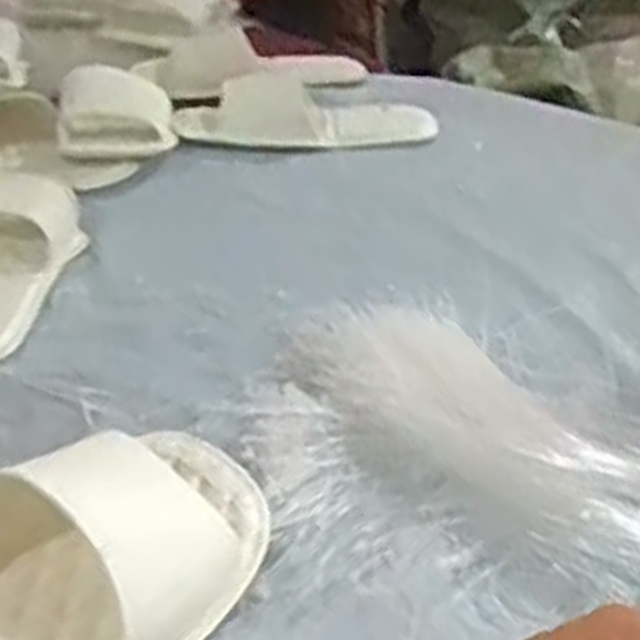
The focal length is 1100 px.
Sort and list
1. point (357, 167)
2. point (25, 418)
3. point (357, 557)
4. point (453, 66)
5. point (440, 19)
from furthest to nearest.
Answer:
point (440, 19)
point (453, 66)
point (357, 167)
point (25, 418)
point (357, 557)

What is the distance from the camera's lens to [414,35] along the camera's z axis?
2.804 m

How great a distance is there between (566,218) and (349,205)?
0.177 metres

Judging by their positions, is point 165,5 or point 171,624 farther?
point 165,5

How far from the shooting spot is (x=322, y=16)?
1.591 meters

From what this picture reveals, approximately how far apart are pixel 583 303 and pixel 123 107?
1.481ft

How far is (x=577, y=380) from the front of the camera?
66.4 centimetres

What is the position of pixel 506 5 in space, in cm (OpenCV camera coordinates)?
(44.7, -75.2, 268.4)

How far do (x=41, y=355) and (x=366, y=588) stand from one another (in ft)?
0.963

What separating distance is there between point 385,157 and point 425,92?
10.9cm

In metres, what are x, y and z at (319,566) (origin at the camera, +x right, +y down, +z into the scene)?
(0.000, 0.117, 0.521)

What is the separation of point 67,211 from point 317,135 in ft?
0.856

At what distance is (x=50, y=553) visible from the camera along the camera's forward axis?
49.3 centimetres

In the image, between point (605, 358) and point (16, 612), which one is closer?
point (16, 612)

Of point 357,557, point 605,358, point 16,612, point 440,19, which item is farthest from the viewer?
point 440,19

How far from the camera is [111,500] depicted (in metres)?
0.494

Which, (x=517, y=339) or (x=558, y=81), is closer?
(x=517, y=339)

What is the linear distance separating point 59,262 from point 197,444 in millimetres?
285

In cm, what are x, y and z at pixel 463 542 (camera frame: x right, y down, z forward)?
(7.0, 10.8, 53.0)

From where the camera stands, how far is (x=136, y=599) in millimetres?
474

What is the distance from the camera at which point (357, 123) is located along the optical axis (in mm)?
1026

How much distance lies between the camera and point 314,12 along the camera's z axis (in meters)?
1.570

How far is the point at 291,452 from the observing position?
0.585 meters
